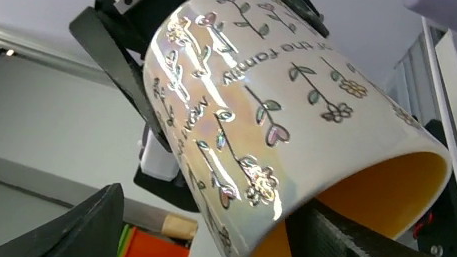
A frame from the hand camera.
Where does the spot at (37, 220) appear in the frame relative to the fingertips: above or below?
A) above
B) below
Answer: B)
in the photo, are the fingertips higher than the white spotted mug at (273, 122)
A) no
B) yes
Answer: A)
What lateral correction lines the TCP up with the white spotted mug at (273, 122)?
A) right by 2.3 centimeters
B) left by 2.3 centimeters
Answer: A)
